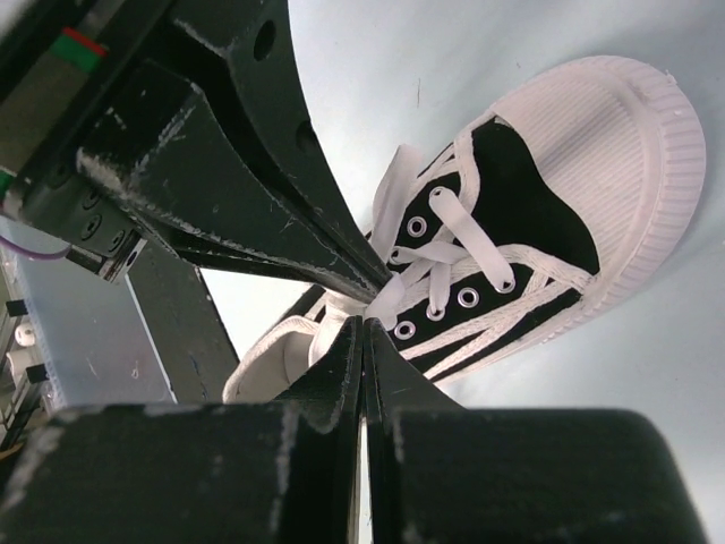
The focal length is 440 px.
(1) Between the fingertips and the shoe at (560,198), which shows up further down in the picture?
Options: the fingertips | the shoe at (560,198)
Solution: the fingertips
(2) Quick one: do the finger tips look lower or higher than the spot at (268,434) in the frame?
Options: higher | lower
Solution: higher
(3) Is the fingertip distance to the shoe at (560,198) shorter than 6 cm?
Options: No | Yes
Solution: No
